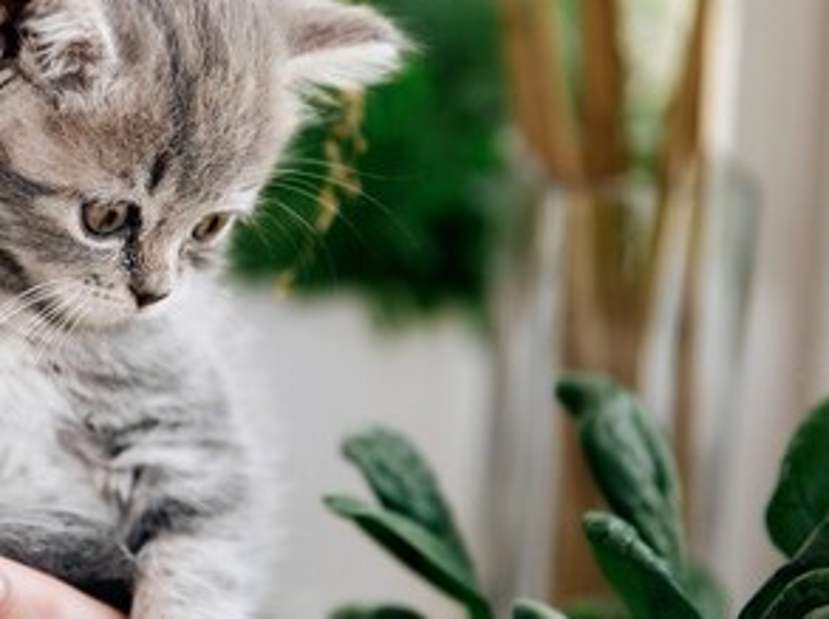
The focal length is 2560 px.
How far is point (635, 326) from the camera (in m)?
0.639
